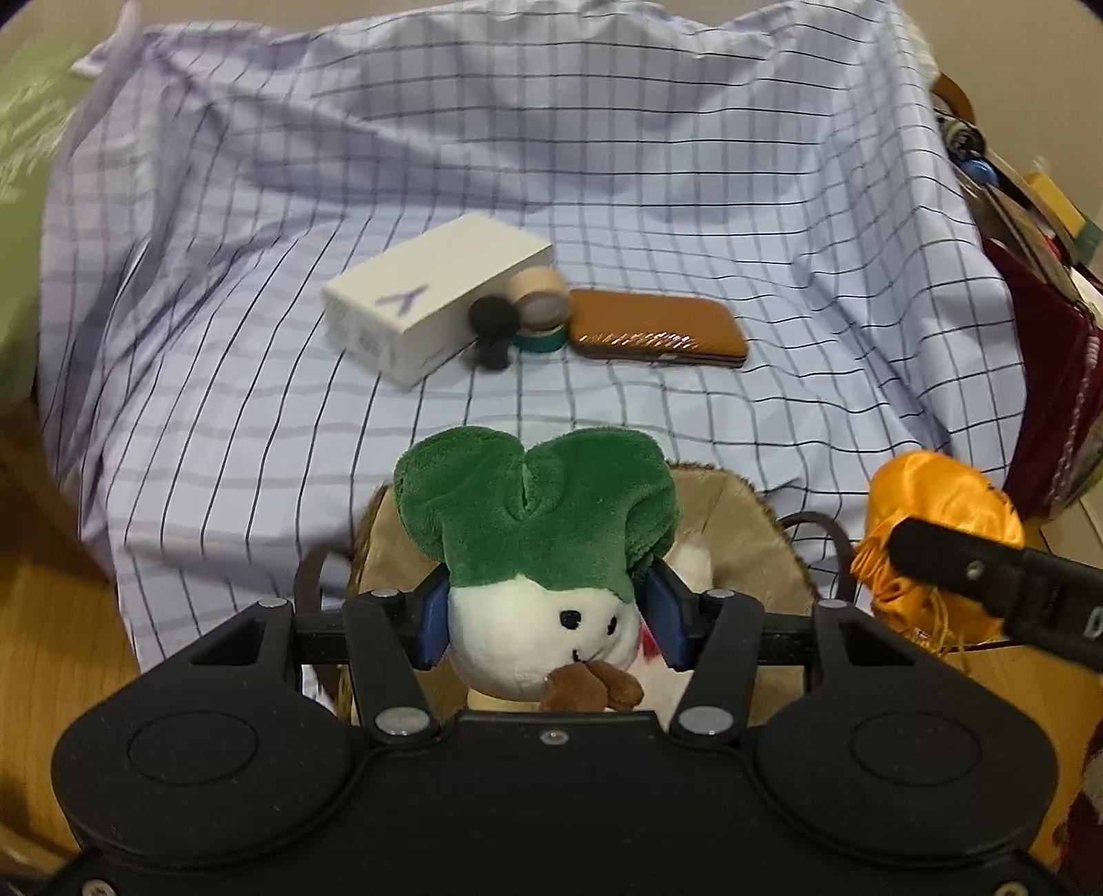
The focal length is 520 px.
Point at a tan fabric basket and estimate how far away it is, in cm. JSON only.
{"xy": [751, 552], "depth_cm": 29.3}
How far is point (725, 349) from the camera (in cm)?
39.6
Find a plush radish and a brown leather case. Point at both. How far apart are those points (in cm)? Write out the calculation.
Plush radish: pixel (537, 552), depth: about 11.5 cm
Brown leather case: pixel (662, 331), depth: about 39.9 cm
Gap in the image plane: about 14.9 cm
Depth gap = 39.9 - 11.5 = 28.4 cm
Distance = sqrt(gap in the image plane^2 + depth gap^2) = sqrt(14.9^2 + 28.4^2) = 32.1 cm
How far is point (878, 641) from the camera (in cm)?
7.5
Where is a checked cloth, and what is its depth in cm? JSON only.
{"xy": [620, 173], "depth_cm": 53.5}
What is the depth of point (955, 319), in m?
0.320
